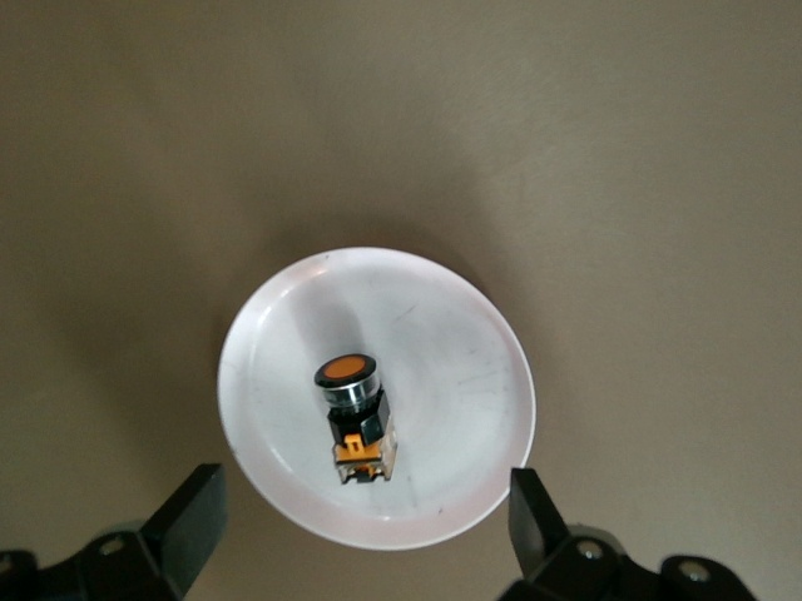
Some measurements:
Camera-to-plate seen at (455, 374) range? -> 28.5 centimeters.
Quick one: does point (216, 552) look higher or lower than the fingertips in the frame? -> Lower.
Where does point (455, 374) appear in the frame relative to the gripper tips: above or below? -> Above.
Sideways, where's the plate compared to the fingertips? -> 4.2 centimeters right.
